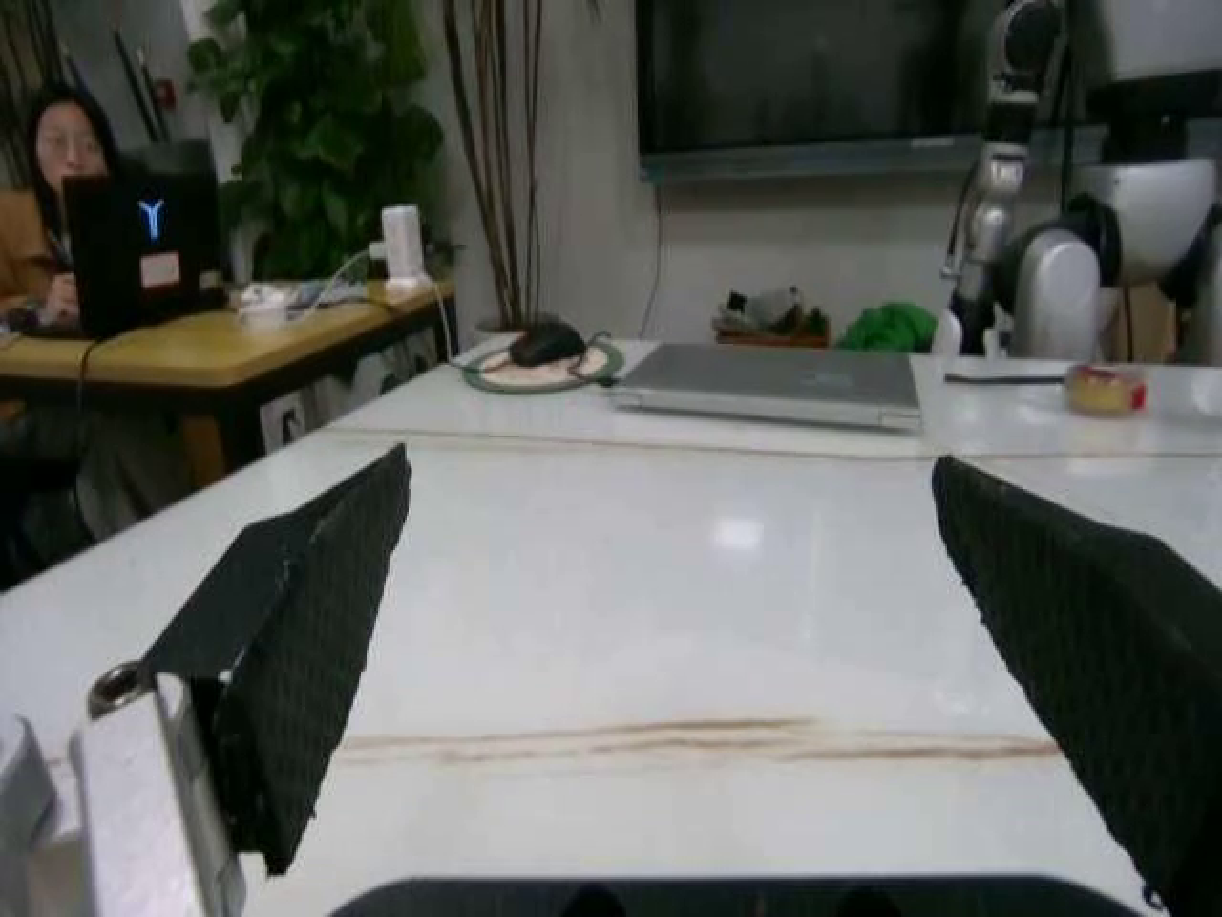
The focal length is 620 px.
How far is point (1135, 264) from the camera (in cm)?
81.2
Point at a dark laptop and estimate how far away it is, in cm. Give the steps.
Pixel: (146, 230)
Endpoints: (73, 259), (220, 248)
Size in pixels = sqrt((220 - 73)^2 + (259 - 248)^2) = 147 px
Actual size ≈ 33.2 cm
Distance from the camera = focal length * actual size / size in pixels = 620 * 33.2 / 147 = 140.0 cm
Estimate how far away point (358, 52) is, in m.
2.466
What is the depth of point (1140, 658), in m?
0.075
